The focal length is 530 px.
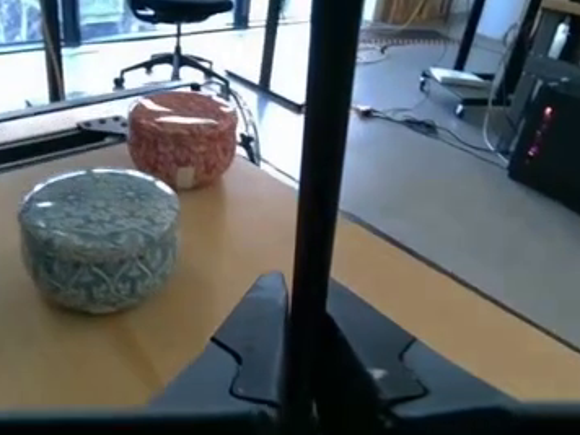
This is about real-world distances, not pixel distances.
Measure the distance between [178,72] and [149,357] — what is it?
10.721 ft

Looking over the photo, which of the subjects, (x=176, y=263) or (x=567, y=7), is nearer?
(x=176, y=263)

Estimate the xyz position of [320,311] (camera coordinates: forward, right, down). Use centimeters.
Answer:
(8.5, 0.5, 1.5)

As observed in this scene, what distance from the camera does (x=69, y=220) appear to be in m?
0.188

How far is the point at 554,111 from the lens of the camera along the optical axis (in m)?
2.531

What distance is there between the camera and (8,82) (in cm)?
286.3

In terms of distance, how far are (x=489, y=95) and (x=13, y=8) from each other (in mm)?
3016

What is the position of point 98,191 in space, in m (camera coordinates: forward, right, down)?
(0.205, -0.077, -0.010)

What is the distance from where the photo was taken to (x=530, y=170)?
8.779 feet

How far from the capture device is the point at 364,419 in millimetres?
69

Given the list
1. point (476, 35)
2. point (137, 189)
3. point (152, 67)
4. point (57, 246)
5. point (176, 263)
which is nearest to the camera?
point (57, 246)

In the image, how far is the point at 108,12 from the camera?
341.4 centimetres

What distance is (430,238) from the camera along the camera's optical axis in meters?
2.159

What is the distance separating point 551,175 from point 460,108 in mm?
909

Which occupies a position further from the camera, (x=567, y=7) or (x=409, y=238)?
(x=567, y=7)

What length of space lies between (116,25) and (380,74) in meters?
1.909

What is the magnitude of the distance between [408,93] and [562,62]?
43.23 inches

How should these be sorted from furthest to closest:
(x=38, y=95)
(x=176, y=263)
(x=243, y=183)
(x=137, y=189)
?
1. (x=38, y=95)
2. (x=243, y=183)
3. (x=176, y=263)
4. (x=137, y=189)

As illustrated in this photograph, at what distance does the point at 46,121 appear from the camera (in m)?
0.642

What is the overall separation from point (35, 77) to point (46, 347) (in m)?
3.230

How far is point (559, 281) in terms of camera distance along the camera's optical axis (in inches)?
80.73

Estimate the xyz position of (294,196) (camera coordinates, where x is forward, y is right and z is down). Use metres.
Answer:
(0.309, 0.002, -0.013)

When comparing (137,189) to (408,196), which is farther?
(408,196)
